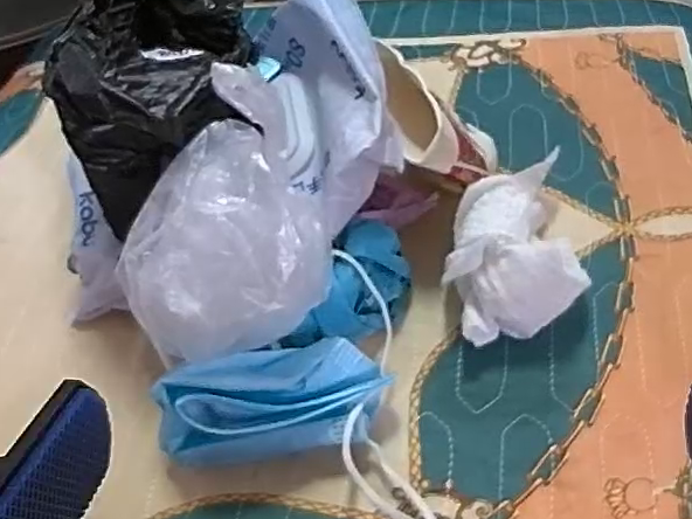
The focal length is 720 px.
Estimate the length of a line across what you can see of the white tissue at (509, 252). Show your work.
Real size ≈ 7.1 cm
Opposite edges: (490, 176), (531, 335)
Size in the image = √((531 − 490)² + (335 − 176)²) = 164 px
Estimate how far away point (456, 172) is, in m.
0.31
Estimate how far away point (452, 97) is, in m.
0.42
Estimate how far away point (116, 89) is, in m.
0.26
